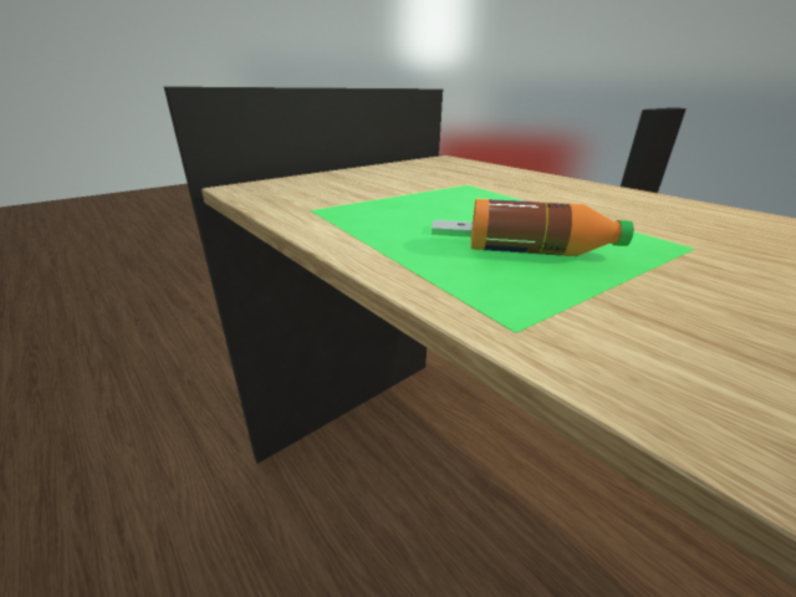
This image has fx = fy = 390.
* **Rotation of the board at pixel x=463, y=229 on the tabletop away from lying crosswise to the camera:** 8 degrees
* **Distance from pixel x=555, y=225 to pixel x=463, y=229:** 12.4 cm
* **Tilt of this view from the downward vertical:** 61 degrees
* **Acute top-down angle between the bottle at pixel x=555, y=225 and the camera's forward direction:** 82 degrees
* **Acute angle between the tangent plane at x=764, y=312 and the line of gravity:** 90 degrees
